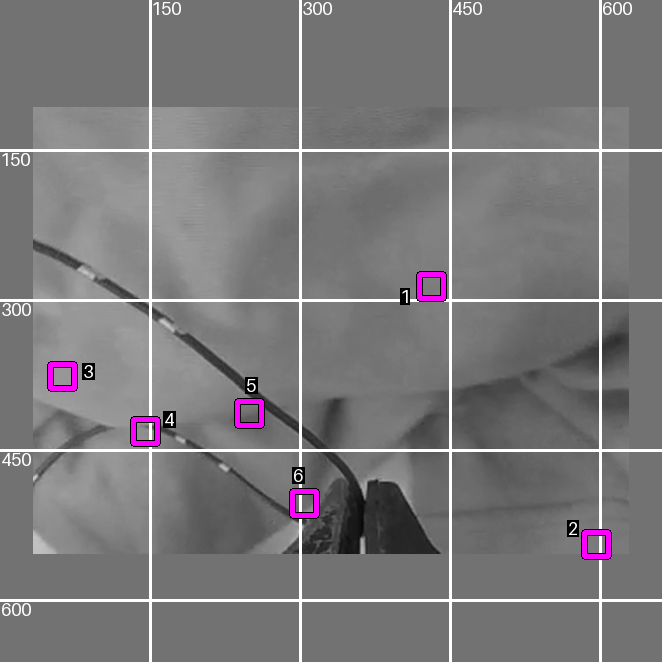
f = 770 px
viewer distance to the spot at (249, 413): 0.184 m.
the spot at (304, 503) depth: 0.208 m.
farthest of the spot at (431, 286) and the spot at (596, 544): The spot at (596, 544).
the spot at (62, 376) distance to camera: 0.184 m.
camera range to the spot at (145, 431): 0.188 m.
